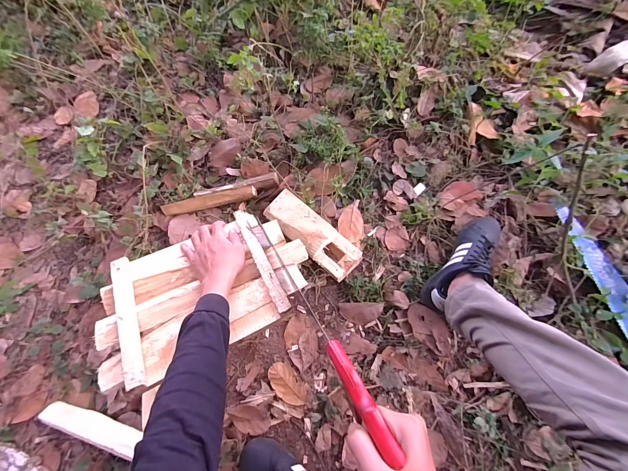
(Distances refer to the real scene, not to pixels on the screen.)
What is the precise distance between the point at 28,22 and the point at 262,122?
34.77 inches

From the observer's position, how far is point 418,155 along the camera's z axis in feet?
2.870

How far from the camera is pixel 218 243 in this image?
562mm

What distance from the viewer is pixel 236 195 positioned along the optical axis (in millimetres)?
834

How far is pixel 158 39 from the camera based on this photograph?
1.029 m

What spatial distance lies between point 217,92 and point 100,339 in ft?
2.729

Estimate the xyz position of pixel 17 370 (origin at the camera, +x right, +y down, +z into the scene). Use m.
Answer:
(-0.709, 0.323, 0.726)

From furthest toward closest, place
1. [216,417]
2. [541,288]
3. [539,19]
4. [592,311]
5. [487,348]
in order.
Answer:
[539,19]
[541,288]
[592,311]
[487,348]
[216,417]

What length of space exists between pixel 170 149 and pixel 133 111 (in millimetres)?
166

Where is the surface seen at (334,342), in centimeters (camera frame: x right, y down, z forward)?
(2.5, 12.9, 36.6)

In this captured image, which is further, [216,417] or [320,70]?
[320,70]

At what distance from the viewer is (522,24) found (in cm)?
118.8

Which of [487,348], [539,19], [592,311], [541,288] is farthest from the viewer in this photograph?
[539,19]

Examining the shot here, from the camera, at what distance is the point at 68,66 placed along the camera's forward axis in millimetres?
1082

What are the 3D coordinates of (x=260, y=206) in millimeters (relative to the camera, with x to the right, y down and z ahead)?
(-150, -82, 852)

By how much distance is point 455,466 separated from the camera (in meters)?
0.621

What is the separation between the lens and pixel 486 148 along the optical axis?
915mm

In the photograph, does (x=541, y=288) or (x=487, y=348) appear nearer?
(x=487, y=348)

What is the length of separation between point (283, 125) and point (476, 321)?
733mm

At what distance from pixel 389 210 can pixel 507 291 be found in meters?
0.345

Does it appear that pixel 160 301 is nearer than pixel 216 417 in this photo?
No

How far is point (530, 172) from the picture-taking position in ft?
2.887

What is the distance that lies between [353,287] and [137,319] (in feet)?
1.549
